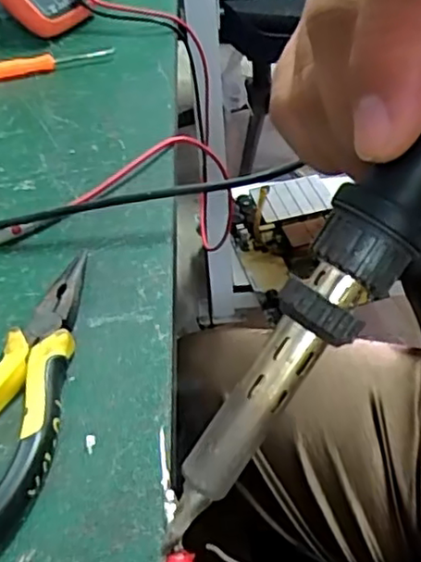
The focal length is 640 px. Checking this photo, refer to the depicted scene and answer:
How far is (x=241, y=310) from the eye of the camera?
117.9 centimetres

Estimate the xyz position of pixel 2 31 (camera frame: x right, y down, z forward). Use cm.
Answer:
(-18.7, -22.3, 57.7)

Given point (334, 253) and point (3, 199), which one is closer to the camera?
point (334, 253)

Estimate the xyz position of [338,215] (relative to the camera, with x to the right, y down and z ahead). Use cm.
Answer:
(2.7, -1.4, 13.5)

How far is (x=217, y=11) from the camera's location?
2.580 feet

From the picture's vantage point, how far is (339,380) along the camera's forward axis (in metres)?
0.52

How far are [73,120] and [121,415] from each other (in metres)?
0.26

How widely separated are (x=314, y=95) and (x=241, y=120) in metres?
1.52

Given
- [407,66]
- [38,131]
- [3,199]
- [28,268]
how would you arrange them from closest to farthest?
[407,66]
[28,268]
[3,199]
[38,131]

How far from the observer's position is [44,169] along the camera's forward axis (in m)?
0.42

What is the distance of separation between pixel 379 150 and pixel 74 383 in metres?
0.21

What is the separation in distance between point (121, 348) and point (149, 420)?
0.04 meters

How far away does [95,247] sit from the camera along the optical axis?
1.190 ft

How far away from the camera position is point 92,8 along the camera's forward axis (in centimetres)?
56.2

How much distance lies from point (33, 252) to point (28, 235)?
0.048 ft

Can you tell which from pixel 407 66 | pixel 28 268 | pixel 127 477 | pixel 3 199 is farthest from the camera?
pixel 3 199

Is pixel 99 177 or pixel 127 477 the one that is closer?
pixel 127 477

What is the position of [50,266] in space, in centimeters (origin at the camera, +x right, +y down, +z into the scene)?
(-8.9, -0.8, 35.7)

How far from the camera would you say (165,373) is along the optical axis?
11.73 inches

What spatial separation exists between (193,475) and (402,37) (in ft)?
0.33

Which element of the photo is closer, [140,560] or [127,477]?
[140,560]

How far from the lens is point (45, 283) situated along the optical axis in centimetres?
34.8

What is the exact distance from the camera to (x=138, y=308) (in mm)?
327
